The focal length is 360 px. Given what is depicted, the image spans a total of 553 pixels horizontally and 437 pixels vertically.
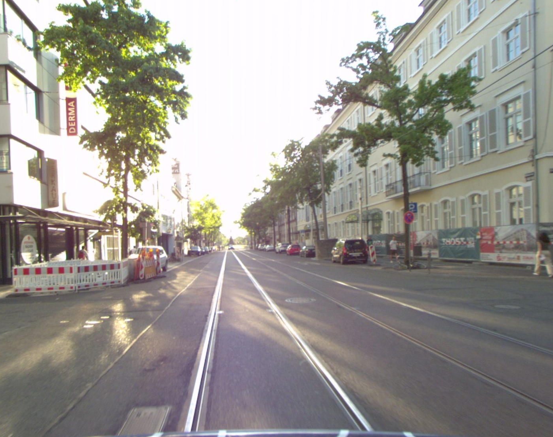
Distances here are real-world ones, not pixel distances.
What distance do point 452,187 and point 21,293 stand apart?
23479 millimetres

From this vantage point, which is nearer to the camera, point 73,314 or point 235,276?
point 73,314

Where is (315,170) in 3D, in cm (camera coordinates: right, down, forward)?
(362, -488, 3958)

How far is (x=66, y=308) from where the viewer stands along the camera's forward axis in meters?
9.49

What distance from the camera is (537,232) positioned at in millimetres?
17123

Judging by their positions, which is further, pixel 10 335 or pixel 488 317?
pixel 488 317

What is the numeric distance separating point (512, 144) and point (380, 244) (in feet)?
44.9

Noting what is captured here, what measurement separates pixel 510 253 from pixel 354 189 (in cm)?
2263

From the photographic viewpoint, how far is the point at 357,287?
13430 mm

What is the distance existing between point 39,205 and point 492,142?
901 inches

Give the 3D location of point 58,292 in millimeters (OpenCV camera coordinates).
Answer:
(-8214, 2752, 12267)

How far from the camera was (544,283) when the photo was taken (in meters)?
13.8

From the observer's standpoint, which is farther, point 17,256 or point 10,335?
point 17,256

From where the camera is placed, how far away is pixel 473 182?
22.0 metres

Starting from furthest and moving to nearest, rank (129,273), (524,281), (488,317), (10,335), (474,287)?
(129,273) → (524,281) → (474,287) → (488,317) → (10,335)

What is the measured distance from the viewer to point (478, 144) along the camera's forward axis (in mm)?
22010

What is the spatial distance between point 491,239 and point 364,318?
47.3 ft

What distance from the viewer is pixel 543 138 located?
17655 mm

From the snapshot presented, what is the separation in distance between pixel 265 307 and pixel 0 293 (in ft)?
37.1

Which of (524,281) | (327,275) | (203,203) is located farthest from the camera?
(203,203)

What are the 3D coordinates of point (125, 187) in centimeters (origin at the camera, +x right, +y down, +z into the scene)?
(-816, -164, 1844)

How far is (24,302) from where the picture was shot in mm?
11212

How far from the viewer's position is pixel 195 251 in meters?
55.5
